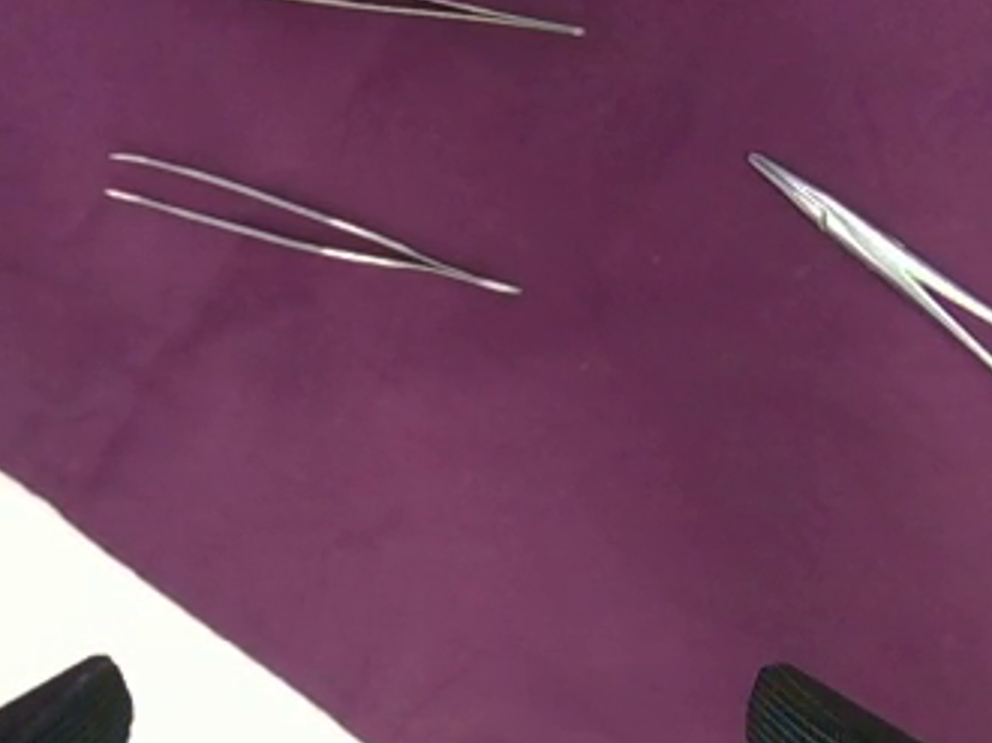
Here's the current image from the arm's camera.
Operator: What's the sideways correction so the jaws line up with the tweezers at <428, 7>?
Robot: 0.3 centimetres left
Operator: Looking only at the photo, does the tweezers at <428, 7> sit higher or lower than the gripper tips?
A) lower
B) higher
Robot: B
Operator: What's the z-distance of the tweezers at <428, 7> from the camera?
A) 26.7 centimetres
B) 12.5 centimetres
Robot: A
